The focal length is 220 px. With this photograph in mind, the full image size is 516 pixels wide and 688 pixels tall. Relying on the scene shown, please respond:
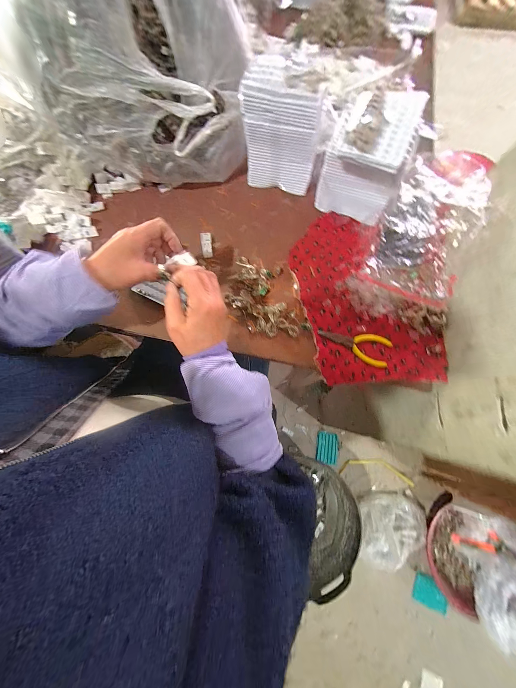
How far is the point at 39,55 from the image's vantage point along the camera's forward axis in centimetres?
33.6

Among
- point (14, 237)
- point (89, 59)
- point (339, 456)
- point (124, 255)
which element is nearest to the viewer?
point (124, 255)

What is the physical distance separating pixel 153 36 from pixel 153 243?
337 mm

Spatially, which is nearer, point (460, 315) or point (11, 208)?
point (460, 315)

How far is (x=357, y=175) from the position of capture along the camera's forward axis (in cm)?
38.7

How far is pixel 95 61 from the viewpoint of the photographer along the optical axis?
35.0 cm

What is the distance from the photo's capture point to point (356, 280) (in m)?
0.42

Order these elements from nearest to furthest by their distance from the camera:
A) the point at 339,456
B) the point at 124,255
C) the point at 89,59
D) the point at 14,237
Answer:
the point at 124,255
the point at 89,59
the point at 14,237
the point at 339,456

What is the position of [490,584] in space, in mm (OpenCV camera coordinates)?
(770, 796, 741)

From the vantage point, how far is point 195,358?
0.29 m

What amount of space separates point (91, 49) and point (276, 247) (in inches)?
15.90

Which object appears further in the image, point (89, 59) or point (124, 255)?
point (89, 59)

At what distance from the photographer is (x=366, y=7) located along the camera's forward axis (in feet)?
1.91

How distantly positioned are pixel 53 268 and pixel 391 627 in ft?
5.10

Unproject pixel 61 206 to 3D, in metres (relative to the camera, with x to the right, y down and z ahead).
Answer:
(-0.416, -0.290, 0.472)

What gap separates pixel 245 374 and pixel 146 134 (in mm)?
442

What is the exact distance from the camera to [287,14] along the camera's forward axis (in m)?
0.72

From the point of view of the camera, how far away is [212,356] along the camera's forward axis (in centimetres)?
29.1

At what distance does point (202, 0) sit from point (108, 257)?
0.43 meters

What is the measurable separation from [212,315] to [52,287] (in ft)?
0.65

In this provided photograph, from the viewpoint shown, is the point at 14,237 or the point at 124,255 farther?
the point at 14,237

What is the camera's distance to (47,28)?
0.34 m

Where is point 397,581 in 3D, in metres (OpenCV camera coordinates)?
(0.575, 0.977, 0.921)
